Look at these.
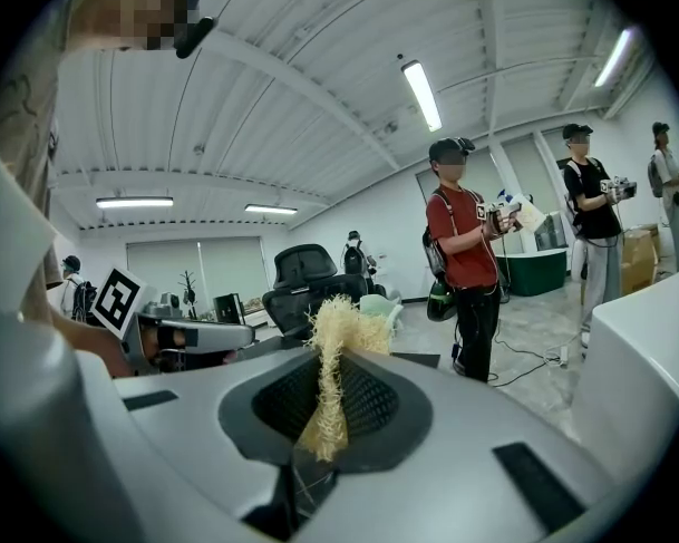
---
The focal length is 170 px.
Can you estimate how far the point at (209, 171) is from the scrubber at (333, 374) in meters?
about 2.93 metres
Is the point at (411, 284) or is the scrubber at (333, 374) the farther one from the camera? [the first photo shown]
the point at (411, 284)
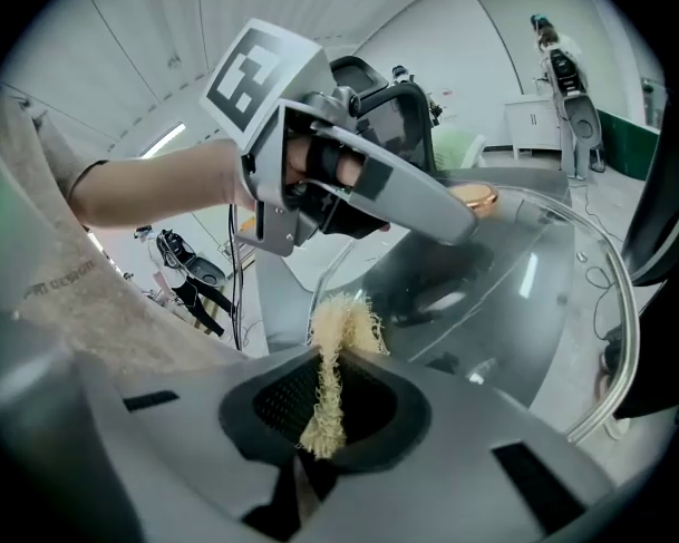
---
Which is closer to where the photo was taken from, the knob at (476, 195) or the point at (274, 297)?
the knob at (476, 195)
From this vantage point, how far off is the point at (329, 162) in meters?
about 0.08 metres
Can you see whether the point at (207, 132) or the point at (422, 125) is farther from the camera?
the point at (207, 132)
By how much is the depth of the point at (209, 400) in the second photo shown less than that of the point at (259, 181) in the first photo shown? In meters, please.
2.45 metres
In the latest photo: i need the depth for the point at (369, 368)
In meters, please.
about 0.08 metres
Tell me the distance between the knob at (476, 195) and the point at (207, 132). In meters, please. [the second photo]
about 4.35 metres
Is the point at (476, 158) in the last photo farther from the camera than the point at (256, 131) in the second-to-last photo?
no
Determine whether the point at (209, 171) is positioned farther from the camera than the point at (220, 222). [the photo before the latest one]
no
